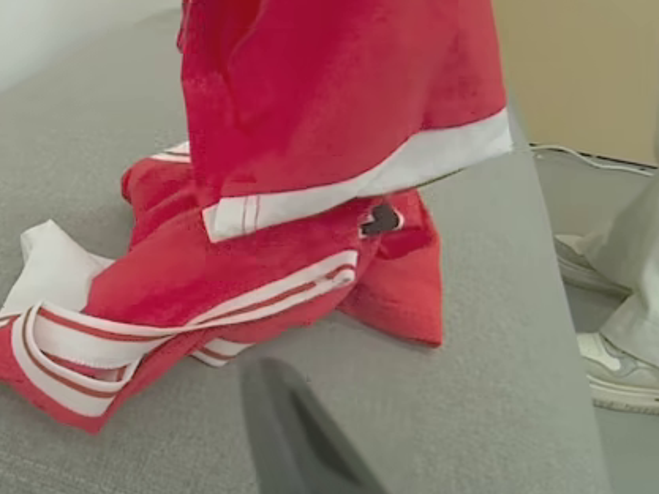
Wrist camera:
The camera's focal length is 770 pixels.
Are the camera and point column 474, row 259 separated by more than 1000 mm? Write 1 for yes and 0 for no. 0
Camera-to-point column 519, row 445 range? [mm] 384
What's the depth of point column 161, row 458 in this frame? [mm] 328
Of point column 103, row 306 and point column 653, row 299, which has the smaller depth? point column 103, row 306
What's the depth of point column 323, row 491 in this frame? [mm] 87
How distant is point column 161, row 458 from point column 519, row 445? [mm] 167
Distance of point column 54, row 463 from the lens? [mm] 317
